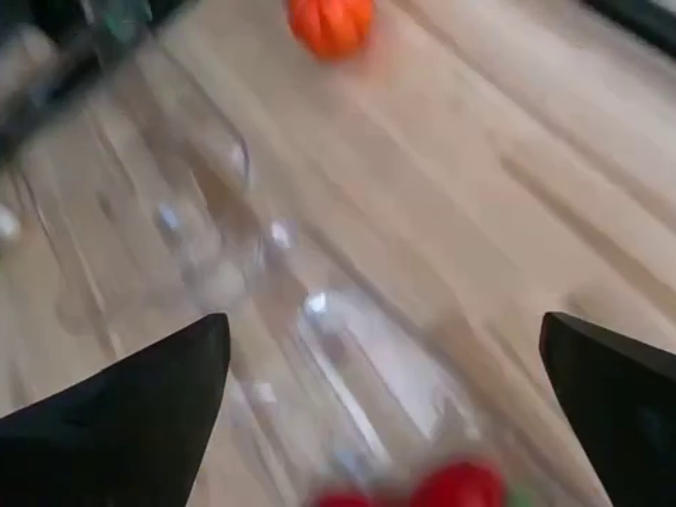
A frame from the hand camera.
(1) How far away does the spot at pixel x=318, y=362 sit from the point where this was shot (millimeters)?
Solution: 347 millimetres
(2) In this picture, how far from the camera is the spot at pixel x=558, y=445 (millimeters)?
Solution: 277 millimetres
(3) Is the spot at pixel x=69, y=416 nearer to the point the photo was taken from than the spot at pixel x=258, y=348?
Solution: yep
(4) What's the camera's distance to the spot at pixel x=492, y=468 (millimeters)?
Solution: 285 millimetres
